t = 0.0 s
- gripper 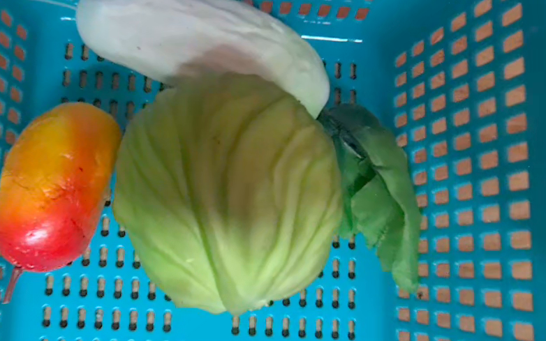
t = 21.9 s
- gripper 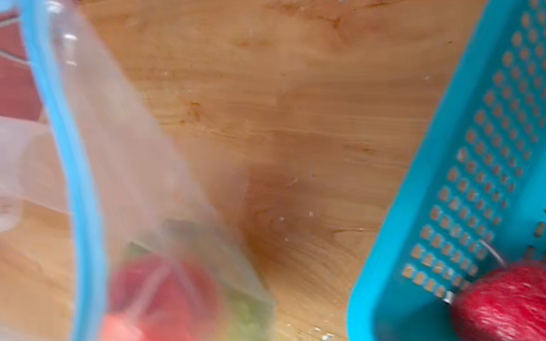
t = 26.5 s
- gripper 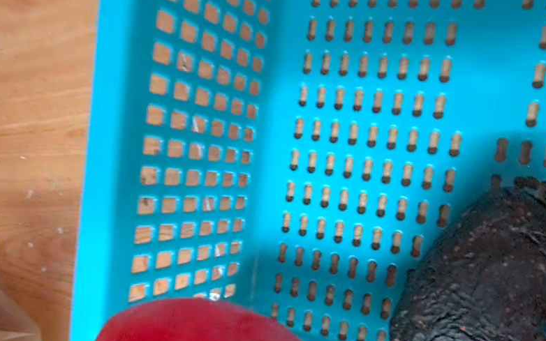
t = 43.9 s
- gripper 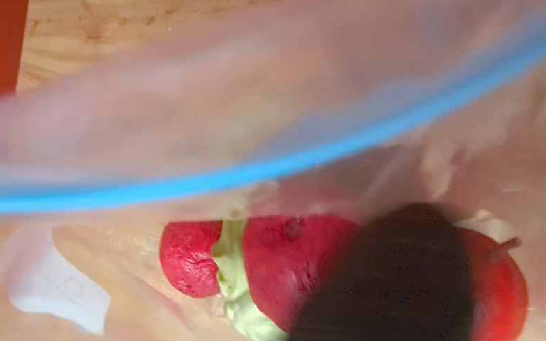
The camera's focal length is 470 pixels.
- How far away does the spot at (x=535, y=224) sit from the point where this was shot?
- 26.0 cm.
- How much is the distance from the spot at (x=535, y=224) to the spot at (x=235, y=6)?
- 23.6 cm.
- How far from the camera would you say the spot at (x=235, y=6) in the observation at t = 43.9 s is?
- 35.8 cm.
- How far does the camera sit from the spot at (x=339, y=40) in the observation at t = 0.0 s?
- 28.8 cm.
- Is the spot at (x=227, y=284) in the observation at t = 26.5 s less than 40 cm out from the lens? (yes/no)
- Yes.
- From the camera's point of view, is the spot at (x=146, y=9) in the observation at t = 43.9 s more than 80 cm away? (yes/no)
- No.
